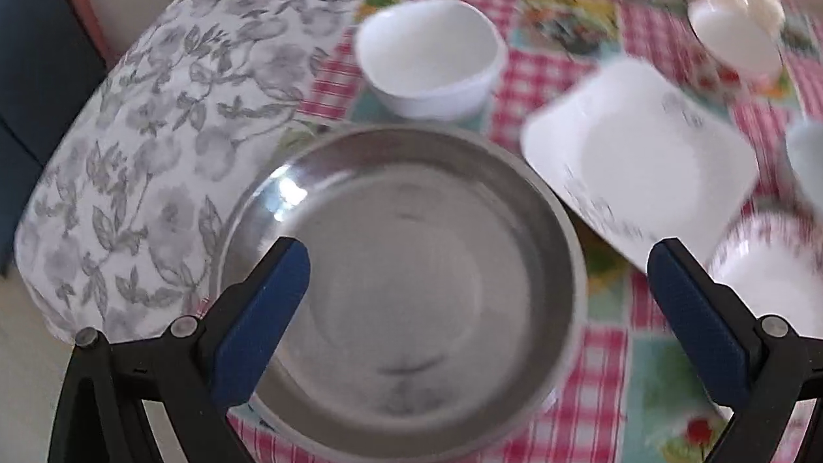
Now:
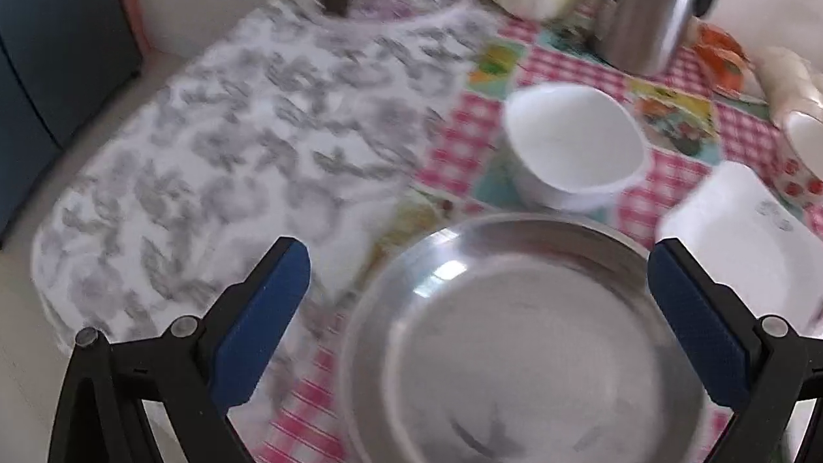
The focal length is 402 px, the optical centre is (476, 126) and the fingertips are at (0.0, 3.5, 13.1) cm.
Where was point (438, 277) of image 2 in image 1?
[302, 195]
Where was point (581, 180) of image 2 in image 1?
[428, 86]
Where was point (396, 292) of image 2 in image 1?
[260, 214]
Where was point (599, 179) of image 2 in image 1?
[445, 82]
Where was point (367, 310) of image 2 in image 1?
[235, 228]
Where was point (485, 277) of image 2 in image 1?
[344, 191]
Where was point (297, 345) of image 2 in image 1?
[202, 271]
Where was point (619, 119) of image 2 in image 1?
[474, 23]
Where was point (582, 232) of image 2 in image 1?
[432, 137]
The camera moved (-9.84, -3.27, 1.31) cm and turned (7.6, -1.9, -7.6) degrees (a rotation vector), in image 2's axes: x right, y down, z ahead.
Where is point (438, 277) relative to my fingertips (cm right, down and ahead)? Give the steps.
Same point in image 1: (302, 195)
Lens distortion: too large to triangulate
Estimated depth ≈ 25.9 cm
Right of the camera ≈ -2.5 cm
Down from the camera ≈ 10.2 cm
From the fingertips = (right, down, depth) − fingertips = (-2.5, 10.2, 25.9) − (0.0, 3.5, 13.1) = (-2.5, 6.7, 12.8) cm
Between the fingers? no
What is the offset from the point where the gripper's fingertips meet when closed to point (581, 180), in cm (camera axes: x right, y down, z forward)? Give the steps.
Same point in image 1: (428, 86)
Lens distortion: small
With the camera's turn undone = (428, 86) rotated by (-7.6, 1.9, 7.6) degrees = (444, 134)
Parallax in x = 444 − 581 = -137 px
Pixels from centre = 444 − 476 = -32 px
Depth = (focal length × move right − pixels from centre × move ahead) / parallax = (402 × (-9.84) − (-32) × 1.31) / (-137) = (-3955.68 − (-41.92)) / (-137) = -3913.76 / (-137) = 28.6 cm
Right of the camera ≈ 7.8 cm
Down from the camera ≈ 4.0 cm
From the fingertips = (right, down, depth) − fingertips = (7.8, 4.0, 28.6) − (0.0, 3.5, 13.1) = (7.8, 0.5, 15.5) cm
Between the fingers? no
